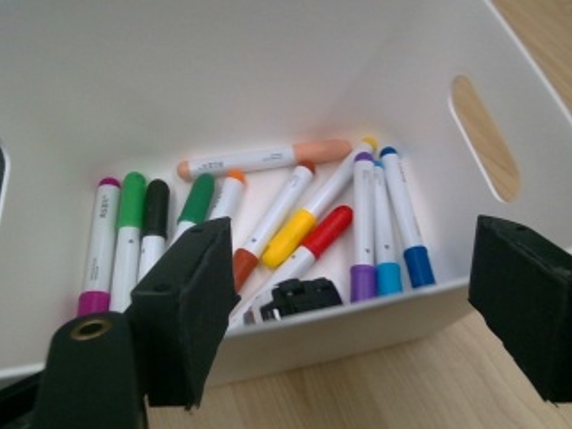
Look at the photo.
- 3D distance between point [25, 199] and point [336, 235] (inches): 7
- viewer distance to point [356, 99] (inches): 11
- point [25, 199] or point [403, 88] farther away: point [403, 88]
